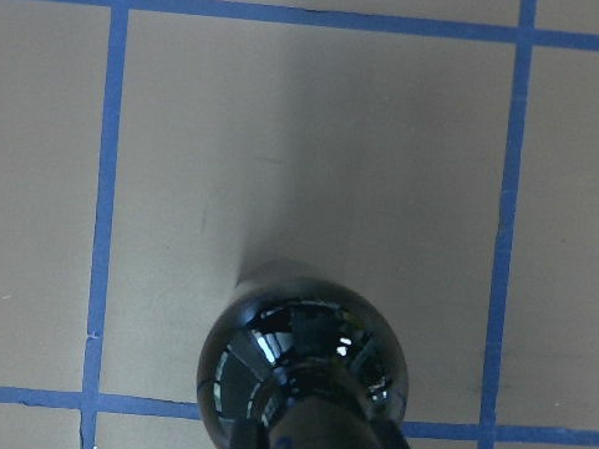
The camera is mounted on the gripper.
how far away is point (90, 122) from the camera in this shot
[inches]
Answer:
About 13 in.
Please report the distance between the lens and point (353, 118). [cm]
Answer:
About 35 cm.
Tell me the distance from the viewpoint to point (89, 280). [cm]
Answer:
About 34 cm.
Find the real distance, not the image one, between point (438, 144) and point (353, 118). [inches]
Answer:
About 2 in.
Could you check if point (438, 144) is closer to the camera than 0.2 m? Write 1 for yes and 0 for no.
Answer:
0
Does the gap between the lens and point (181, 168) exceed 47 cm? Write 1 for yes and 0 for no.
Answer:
0
